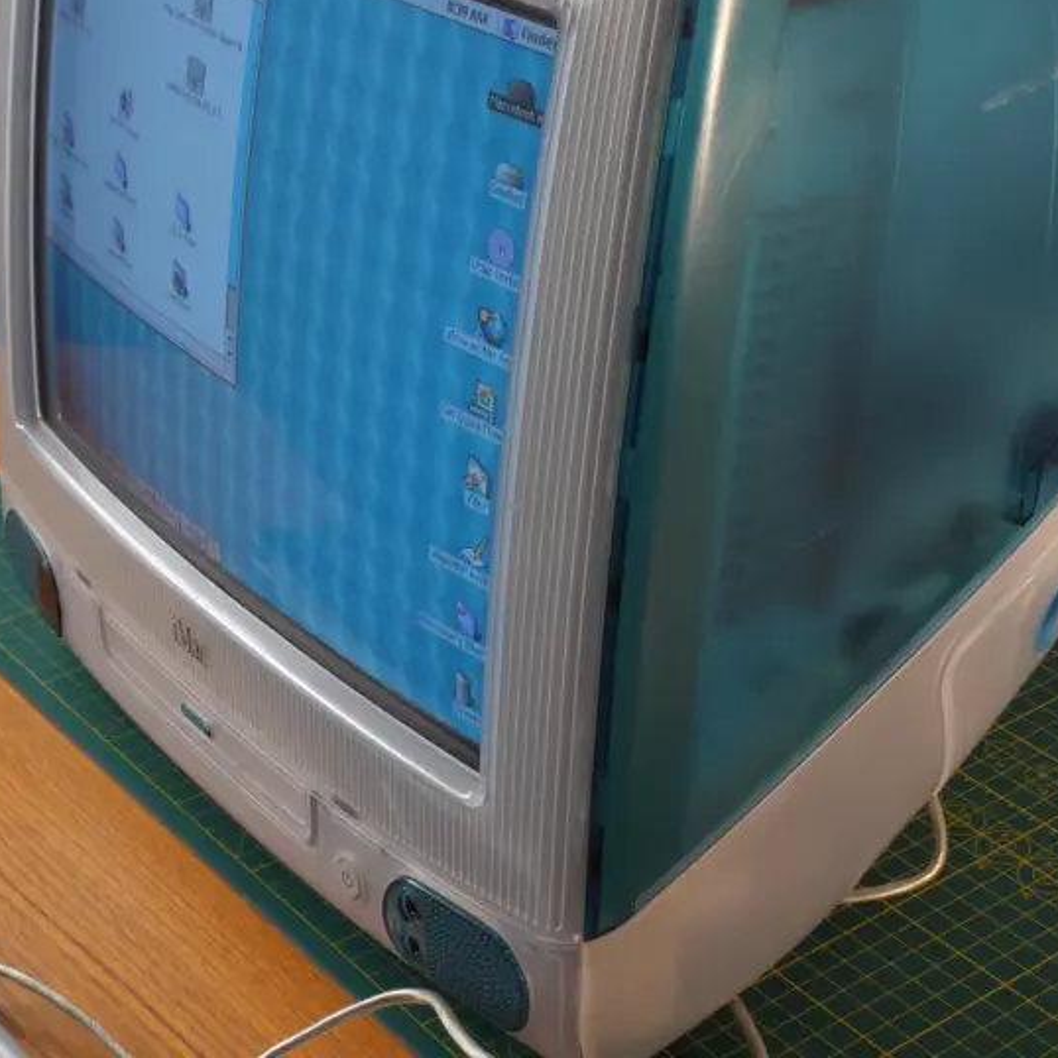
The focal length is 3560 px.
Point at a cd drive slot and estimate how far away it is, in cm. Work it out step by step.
Location: (205, 726)
Endpoints: (97, 620), (313, 830)
Span in the image = sqrt((313 - 97)^2 + (830 - 620)^2) = 301 px
Physical span ≈ 9.5 cm
Distance from the camera = focal length * physical span / span in the image = 3560 * 9.5 / 301 = 112.4 cm
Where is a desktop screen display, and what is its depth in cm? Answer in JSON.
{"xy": [288, 260], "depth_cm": 104.5}
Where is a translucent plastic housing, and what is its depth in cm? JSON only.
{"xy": [905, 270], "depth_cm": 96.6}
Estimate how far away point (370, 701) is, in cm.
104.7
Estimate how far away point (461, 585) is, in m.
1.00
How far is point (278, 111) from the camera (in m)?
1.04
